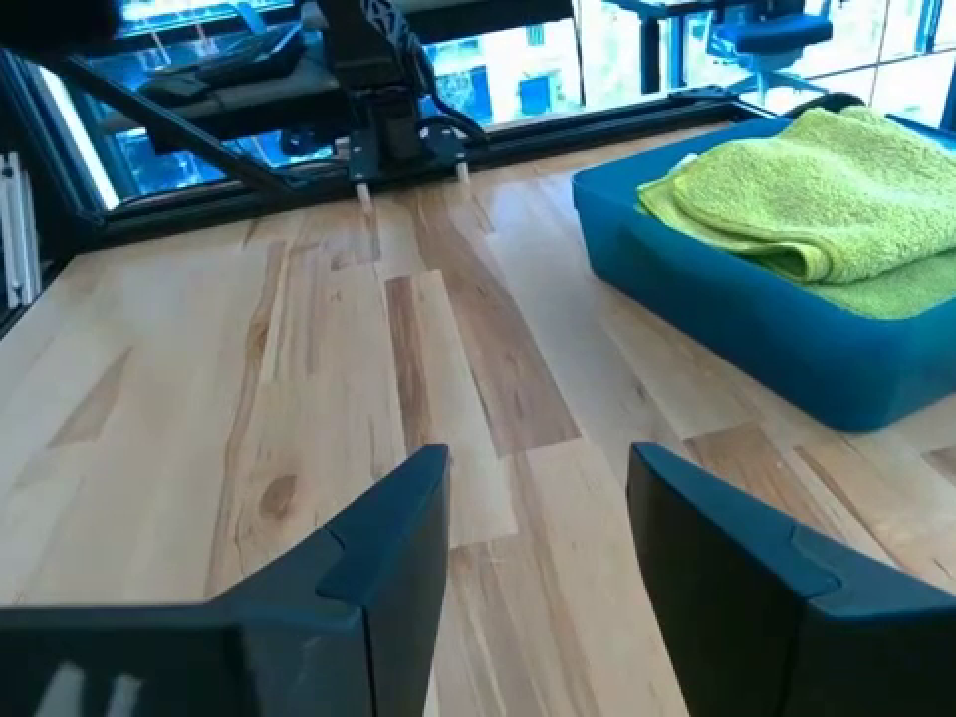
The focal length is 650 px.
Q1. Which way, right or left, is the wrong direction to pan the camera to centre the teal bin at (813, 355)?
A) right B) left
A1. B

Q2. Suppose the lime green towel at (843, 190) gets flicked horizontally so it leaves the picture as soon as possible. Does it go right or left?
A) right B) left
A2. A

